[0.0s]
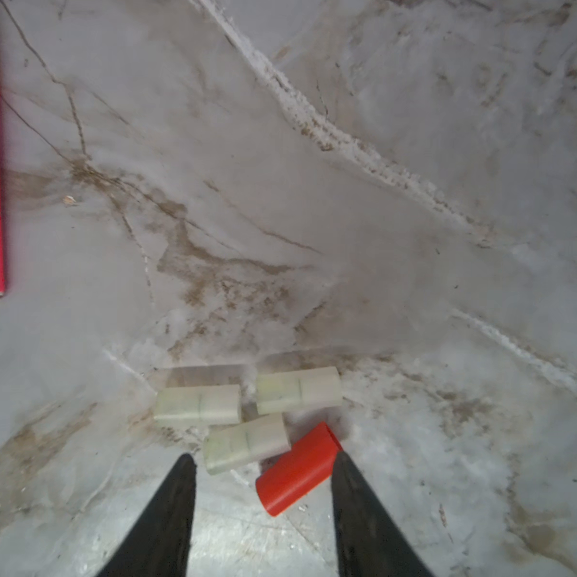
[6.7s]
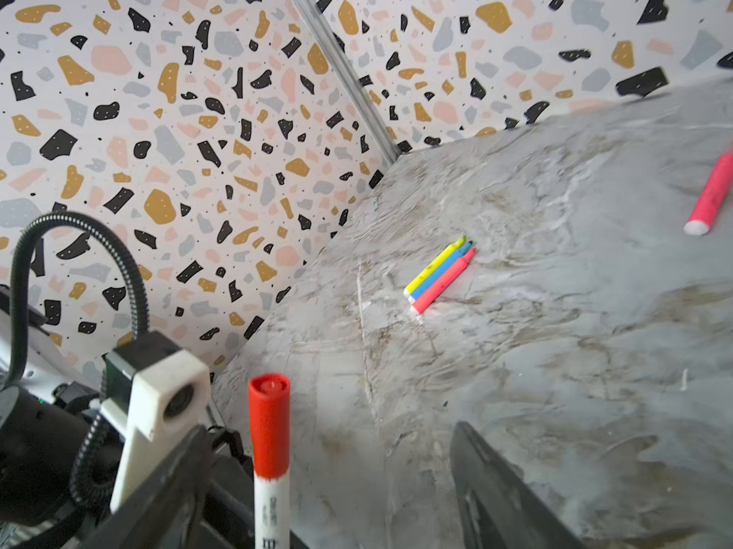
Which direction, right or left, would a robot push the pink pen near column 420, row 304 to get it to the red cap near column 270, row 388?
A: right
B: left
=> B
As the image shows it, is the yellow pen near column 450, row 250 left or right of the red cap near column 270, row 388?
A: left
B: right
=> B
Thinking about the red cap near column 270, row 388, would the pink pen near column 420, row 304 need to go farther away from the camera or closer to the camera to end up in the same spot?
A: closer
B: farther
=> A
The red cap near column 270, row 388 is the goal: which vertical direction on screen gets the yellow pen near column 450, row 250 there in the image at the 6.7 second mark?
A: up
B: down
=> B
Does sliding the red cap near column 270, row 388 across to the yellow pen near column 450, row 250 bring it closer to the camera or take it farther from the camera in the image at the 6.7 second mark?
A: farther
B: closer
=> A
